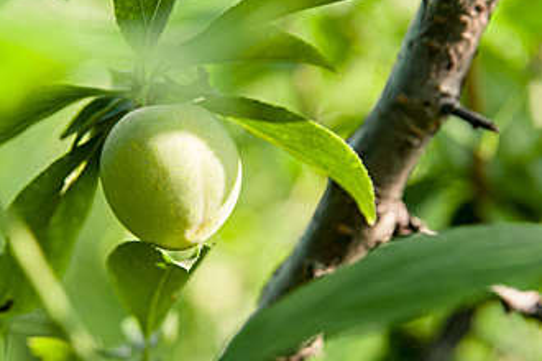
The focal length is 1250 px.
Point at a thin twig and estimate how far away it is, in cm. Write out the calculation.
Pixel: (467, 115)
Opposite edges: (440, 104), (498, 130)
Size in the image = sqrt((498 - 440)**2 + (130 - 104)**2) = 64 px
Actual size ~ 1.9 cm
Distance from the camera = focal length * actual size / size in the image = 1250 * 1.9 / 64 = 37.1 cm
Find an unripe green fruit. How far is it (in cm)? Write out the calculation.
Pixel: (171, 174)
Opposite edges: (143, 107), (199, 243)
Size in the image = sqrt((199 - 143)**2 + (243 - 107)**2) = 147 px
Actual size ~ 3.9 cm
Distance from the camera = focal length * actual size / size in the image = 1250 * 3.9 / 147 = 33.2 cm
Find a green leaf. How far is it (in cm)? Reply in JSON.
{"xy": [406, 284], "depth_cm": 25.8}
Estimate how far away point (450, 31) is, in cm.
36.0
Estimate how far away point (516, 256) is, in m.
0.27
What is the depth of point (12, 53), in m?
0.21
